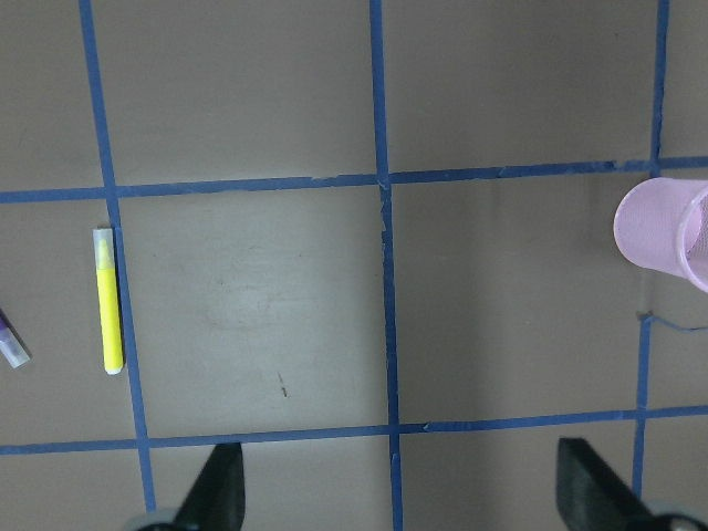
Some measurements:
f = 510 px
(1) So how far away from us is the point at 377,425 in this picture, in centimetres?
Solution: 49 centimetres
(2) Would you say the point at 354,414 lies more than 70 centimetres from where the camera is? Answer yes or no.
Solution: no
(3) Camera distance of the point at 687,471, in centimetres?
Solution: 51 centimetres
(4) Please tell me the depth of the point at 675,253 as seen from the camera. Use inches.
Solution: 15 inches
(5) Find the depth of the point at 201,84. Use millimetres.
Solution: 436 millimetres
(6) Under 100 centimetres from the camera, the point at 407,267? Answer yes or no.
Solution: yes
